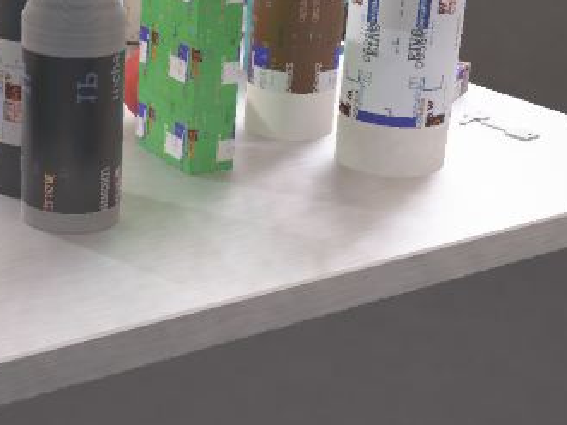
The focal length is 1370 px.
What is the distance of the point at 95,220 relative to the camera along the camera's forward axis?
92.2cm

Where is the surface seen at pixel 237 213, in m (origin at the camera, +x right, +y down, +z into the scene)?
(-0.033, 0.001, 0.981)

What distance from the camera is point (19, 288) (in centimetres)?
83.0

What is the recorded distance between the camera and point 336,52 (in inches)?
45.16

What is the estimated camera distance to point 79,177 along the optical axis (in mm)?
905

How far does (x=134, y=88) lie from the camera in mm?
1133

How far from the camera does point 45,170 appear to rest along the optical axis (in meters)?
0.90

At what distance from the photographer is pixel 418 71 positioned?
3.458 feet

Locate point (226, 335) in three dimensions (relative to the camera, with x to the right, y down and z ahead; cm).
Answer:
(-3.5, 7.6, 84.7)

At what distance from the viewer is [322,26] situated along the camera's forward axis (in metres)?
1.12

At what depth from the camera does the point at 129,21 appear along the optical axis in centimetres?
140.7
